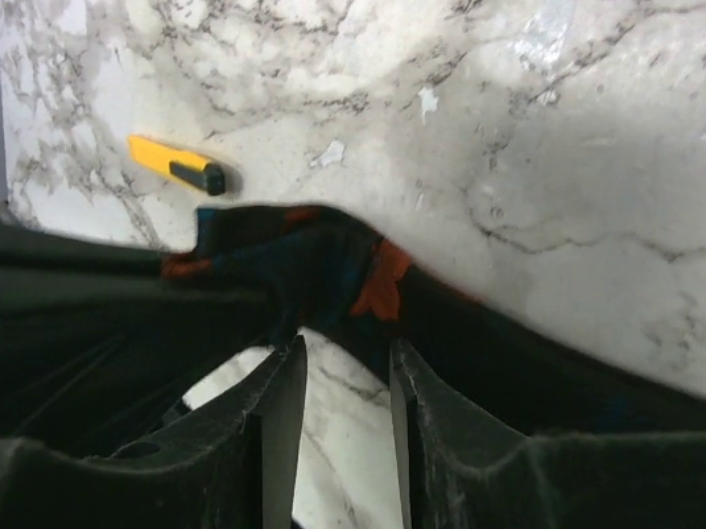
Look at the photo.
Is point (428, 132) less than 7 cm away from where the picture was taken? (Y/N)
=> N.
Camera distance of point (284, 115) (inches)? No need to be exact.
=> Approx. 7 in.
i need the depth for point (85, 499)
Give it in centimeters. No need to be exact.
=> Approx. 4 cm.
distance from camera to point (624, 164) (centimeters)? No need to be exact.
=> Approx. 11 cm.
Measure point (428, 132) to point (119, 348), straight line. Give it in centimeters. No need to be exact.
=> Approx. 10 cm.
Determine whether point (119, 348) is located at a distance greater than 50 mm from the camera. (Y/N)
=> Y.
